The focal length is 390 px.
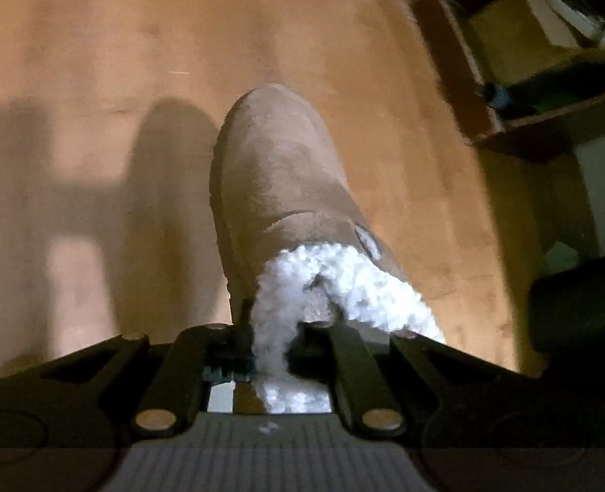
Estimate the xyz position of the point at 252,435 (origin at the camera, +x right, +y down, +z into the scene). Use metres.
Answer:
(-0.008, 0.033, 0.062)

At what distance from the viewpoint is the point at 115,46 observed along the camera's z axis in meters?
0.31

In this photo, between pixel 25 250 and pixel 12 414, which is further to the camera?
pixel 25 250

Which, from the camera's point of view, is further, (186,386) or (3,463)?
(186,386)

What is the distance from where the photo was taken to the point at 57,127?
0.27 m

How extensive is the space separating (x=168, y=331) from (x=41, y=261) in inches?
4.75

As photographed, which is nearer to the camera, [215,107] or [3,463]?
[3,463]

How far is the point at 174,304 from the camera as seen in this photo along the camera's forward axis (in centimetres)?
31.3

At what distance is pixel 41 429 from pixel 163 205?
11.26 inches

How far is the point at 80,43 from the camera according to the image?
11.23 inches

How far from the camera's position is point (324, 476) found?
5.2 cm

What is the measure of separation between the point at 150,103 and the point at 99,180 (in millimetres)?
92

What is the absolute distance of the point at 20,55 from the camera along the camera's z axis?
0.811 ft

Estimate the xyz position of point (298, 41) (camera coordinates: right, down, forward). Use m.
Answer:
(-0.001, -0.269, 0.459)

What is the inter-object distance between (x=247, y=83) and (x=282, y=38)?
0.344 feet

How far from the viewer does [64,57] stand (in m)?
0.28

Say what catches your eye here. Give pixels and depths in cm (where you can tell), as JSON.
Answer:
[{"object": "wooden floor", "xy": [57, 54], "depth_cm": 27.0}, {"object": "tan boot", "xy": [278, 187]}, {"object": "black cylinder", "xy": [584, 301]}]

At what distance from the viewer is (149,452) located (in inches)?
2.11
